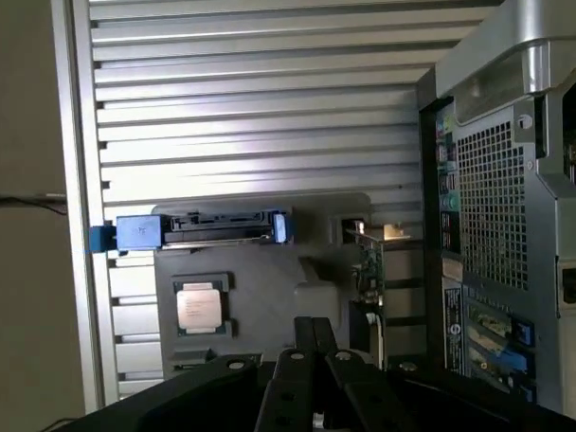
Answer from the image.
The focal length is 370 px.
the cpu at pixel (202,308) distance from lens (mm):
349
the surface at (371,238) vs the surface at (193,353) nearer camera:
surface at (371,238)
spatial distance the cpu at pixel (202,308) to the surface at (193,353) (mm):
48
